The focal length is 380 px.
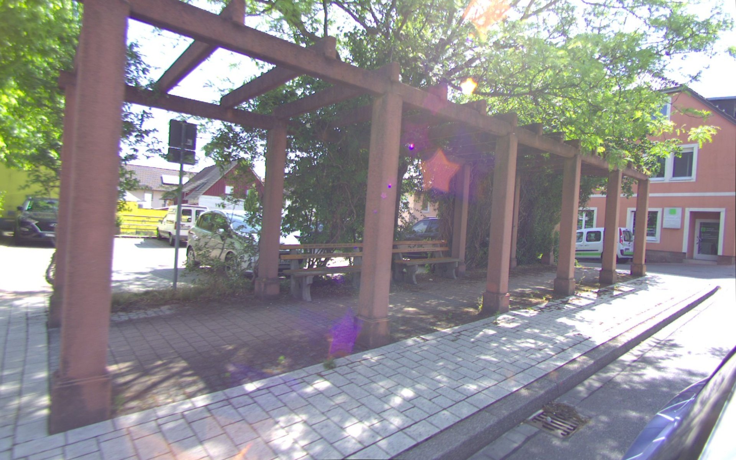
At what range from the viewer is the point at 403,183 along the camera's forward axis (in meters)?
8.64

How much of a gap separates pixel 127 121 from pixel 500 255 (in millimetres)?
9164

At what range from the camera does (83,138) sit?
15.4ft

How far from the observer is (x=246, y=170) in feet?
18.8

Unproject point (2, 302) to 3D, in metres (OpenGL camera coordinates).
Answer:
(-4.51, -0.93, -4.77)

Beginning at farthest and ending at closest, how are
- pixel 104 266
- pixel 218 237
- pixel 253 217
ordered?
pixel 104 266
pixel 253 217
pixel 218 237

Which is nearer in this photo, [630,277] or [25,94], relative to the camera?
[25,94]

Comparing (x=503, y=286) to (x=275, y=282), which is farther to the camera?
(x=503, y=286)

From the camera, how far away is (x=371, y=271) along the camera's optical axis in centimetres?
831

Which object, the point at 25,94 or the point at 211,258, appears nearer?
the point at 25,94

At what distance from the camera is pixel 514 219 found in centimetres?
1149

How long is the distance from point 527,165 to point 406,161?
3.74m

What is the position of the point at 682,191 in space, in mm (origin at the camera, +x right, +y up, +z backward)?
(15803, 1616, -18810)

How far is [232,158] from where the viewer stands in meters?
5.62

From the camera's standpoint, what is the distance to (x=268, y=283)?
576 centimetres

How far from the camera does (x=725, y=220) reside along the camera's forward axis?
57.5 ft

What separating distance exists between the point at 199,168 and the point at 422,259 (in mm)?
4689

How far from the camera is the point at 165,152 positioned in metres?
5.00

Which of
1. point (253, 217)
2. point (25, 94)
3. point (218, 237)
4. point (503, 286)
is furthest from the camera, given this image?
point (503, 286)

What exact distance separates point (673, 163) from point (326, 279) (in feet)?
80.6

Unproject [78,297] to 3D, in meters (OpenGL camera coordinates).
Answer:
(-4.04, -0.98, -5.39)

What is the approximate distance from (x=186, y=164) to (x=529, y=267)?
31.3 feet

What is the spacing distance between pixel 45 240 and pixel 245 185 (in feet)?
36.0
